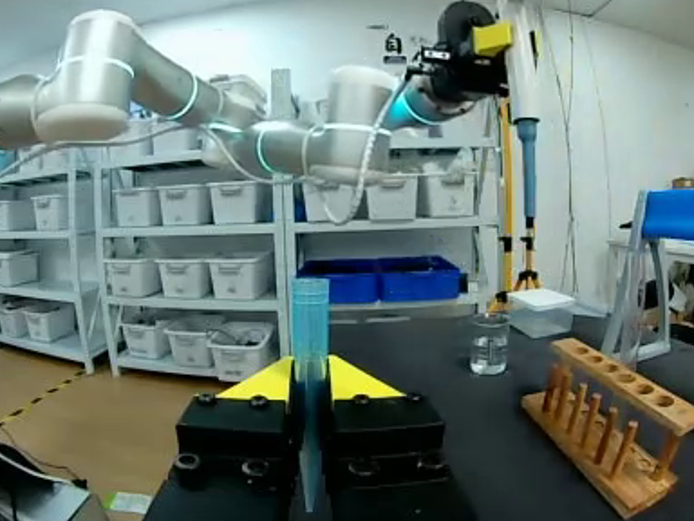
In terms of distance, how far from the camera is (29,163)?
76.09 inches

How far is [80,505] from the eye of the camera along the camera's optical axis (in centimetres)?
60.6

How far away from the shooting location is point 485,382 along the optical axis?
520 millimetres

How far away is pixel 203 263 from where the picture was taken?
2040 millimetres

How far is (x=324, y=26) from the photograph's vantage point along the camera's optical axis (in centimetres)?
233.2

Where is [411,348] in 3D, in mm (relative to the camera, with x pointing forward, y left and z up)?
(693, -121, -164)

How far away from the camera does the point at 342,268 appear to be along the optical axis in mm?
2361

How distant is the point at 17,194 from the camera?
7.821ft

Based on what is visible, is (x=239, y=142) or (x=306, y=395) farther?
(x=239, y=142)

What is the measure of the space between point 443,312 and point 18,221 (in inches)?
124.70

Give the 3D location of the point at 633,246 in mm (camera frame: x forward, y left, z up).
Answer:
(456, -434, 7)

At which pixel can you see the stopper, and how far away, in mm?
(306,324), 109 mm

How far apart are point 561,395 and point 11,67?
451.1 cm

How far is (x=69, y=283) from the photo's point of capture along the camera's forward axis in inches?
96.70

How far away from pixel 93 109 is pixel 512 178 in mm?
1877

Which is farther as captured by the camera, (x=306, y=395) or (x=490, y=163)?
(x=490, y=163)

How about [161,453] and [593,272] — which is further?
[593,272]

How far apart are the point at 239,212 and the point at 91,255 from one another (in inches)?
57.02
